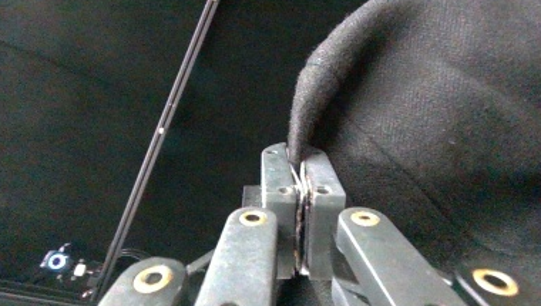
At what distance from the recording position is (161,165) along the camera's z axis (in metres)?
1.238

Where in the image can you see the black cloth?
[419,113]

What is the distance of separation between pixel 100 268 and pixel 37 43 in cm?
88.2

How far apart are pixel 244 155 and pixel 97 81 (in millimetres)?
625

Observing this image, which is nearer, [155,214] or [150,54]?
[150,54]

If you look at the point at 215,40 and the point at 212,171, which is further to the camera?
the point at 212,171

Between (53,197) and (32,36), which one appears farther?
(53,197)

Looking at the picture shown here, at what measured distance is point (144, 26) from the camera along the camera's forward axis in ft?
3.640

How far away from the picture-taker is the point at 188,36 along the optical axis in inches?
45.51

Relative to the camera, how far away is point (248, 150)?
132.8cm

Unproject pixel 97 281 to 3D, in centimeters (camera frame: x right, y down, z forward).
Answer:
(-70.3, 52.1, 124.2)

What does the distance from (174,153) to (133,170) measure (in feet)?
0.564

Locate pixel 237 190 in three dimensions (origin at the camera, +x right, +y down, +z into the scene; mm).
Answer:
(-147, 162, 1355)

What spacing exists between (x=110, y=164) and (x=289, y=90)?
0.780m

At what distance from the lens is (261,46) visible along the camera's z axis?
4.087ft

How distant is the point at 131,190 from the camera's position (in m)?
1.226

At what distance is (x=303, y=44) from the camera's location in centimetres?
129.3

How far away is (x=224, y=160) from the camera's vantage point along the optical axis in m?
1.309
